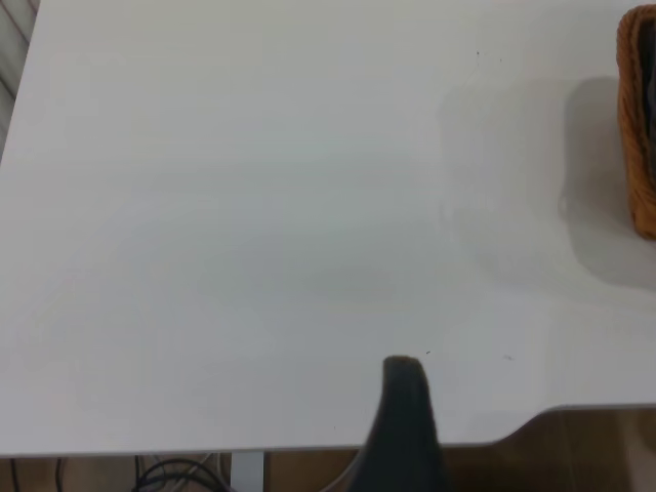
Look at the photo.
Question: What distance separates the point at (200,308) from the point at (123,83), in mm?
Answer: approximately 236 millimeters

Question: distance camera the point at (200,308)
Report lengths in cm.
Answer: approximately 49.6 centimeters

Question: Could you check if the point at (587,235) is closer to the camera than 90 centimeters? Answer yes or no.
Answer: yes

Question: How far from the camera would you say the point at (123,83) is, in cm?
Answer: approximately 58.5 centimeters

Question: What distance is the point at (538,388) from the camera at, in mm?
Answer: approximately 469 millimeters

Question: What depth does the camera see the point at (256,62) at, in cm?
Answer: approximately 59.4 centimeters

